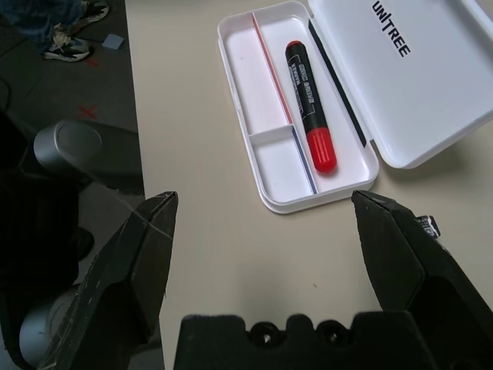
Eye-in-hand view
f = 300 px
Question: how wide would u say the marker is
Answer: 0.016 m.

